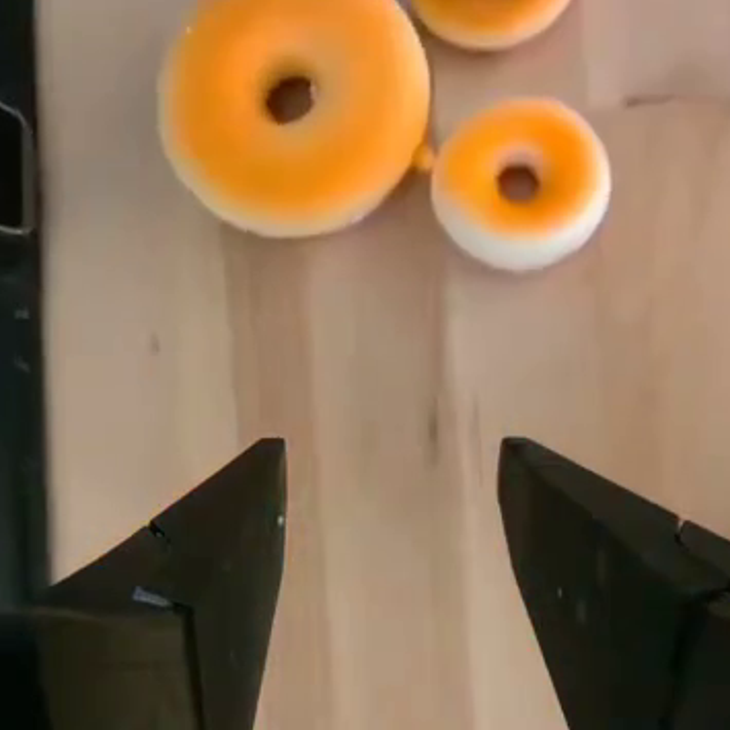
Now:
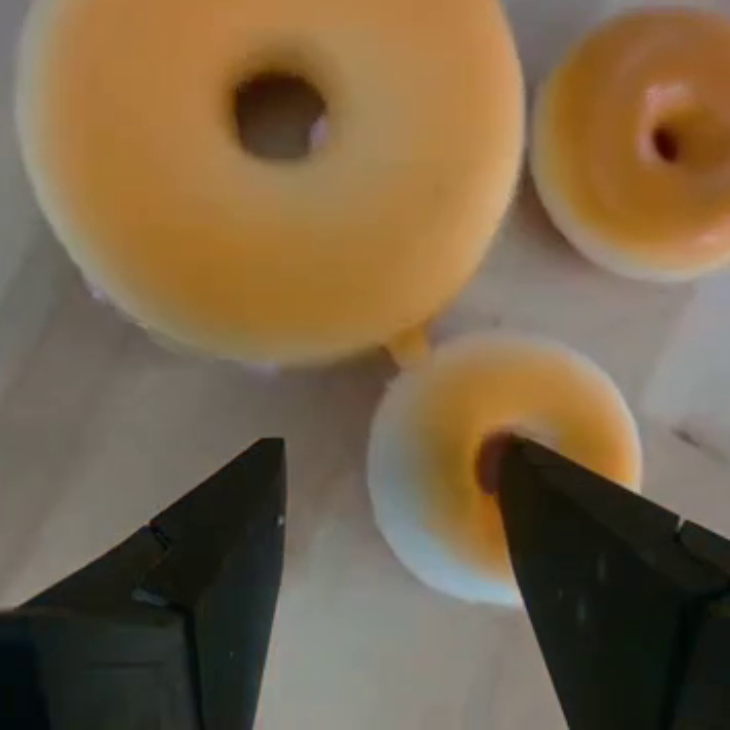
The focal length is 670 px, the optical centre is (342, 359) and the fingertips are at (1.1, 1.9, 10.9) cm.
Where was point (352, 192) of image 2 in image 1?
[341, 106]
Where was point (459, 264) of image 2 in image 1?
[416, 110]
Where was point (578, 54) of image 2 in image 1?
out of view
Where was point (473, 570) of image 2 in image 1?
[538, 243]
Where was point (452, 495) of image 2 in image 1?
[498, 216]
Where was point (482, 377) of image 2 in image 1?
[471, 145]
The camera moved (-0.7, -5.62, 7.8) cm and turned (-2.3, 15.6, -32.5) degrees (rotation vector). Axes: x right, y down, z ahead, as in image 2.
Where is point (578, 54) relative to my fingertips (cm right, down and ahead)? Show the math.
Same point in image 1: out of view, so can't triangulate
Depth: about 11.4 cm
Right of the camera = (x - centre x) * depth / focal length = (578 - 342) * 11.4 / 670 = 4.0 cm
Down from the camera = (y - centre y) * depth / focal length = (54 - 359) * 11.4 / 670 = -5.2 cm
From the fingertips = (right, down, depth) - fingertips = (4.0, -5.2, 11.4) - (1.1, 1.9, 10.9) = (2.9, -7.1, 0.5) cm
Between the fingers? no
